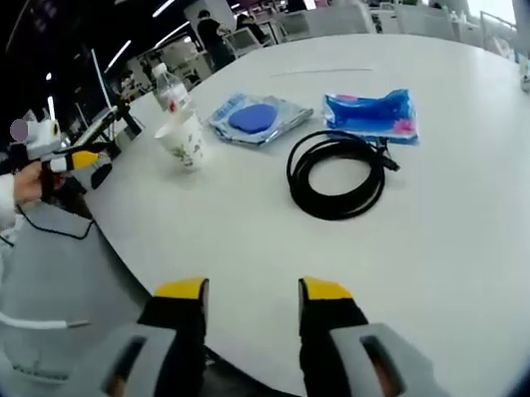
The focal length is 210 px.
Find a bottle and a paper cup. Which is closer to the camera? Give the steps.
Bottle: pixel (172, 93), depth: about 39.6 cm
Paper cup: pixel (180, 136), depth: about 28.6 cm
Depths: 28.6 < 39.6
Answer: paper cup
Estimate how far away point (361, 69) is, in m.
0.388
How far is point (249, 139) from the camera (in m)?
0.317
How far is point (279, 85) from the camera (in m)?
0.470
